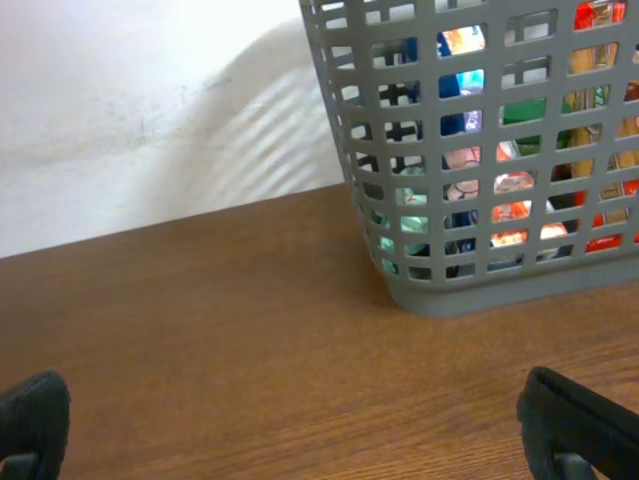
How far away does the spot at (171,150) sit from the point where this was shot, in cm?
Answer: Depth: 57.8 cm.
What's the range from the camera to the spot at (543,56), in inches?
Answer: That's 9.3 in.
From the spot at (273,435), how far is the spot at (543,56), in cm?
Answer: The distance is about 28.2 cm.
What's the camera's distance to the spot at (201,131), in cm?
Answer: 57.2 cm or so.
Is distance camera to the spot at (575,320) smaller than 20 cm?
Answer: no
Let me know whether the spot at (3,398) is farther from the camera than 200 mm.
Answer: no
